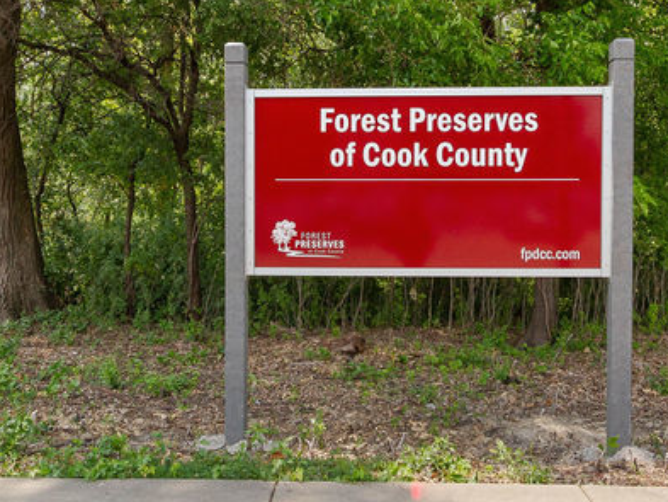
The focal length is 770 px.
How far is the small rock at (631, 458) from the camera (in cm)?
445.3
